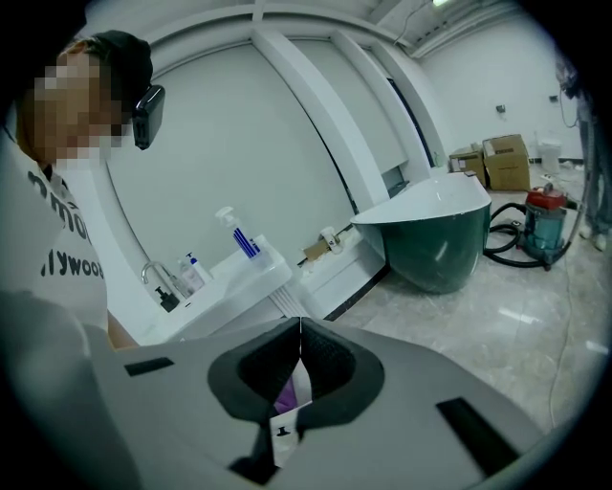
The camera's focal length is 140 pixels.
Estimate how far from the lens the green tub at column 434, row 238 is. 386 millimetres
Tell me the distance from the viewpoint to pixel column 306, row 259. 1108 millimetres
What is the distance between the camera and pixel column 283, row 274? 308 millimetres
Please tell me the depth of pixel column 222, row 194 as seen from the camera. 824 millimetres
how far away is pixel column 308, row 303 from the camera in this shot 935 millimetres
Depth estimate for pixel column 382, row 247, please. 618 millimetres
